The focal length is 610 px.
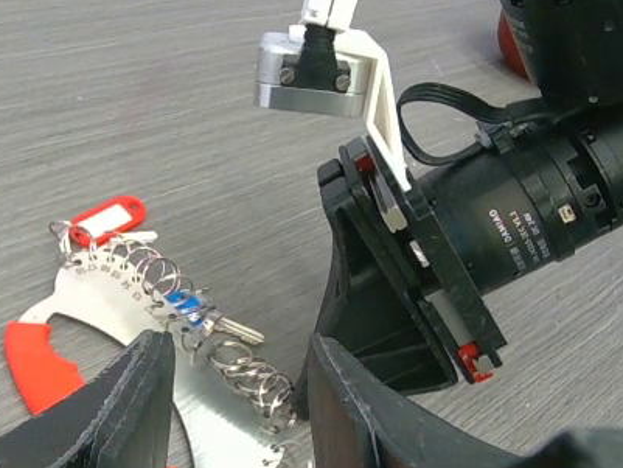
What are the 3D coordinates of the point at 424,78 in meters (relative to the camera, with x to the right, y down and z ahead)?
(0.101, -0.140, 0.573)

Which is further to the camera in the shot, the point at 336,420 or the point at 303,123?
the point at 303,123

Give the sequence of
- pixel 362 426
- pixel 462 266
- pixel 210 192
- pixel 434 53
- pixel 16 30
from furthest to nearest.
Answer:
pixel 434 53
pixel 16 30
pixel 210 192
pixel 462 266
pixel 362 426

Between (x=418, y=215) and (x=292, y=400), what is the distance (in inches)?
4.79

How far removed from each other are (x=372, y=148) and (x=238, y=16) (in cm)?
36.5

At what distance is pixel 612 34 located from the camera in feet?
0.638

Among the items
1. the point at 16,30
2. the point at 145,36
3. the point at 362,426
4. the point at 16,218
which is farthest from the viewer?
the point at 145,36

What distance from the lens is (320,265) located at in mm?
375

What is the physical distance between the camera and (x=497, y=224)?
0.234 meters

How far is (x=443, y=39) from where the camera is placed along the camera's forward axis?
63.8cm

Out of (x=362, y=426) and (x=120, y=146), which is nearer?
(x=362, y=426)

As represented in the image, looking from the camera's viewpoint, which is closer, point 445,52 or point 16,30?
point 16,30

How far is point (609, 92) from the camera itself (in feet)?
0.689

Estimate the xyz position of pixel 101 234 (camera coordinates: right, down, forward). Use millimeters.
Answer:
(-116, 0, 328)

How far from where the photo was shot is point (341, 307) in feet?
0.836

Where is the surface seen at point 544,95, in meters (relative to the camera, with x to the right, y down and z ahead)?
(0.083, -0.049, 0.230)

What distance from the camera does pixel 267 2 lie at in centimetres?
58.4

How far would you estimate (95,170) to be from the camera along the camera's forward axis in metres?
0.370

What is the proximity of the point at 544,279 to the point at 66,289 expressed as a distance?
0.314 meters

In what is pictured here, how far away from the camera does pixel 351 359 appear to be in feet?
0.405

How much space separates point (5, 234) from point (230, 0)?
0.338 m

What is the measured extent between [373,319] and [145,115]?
0.798 ft
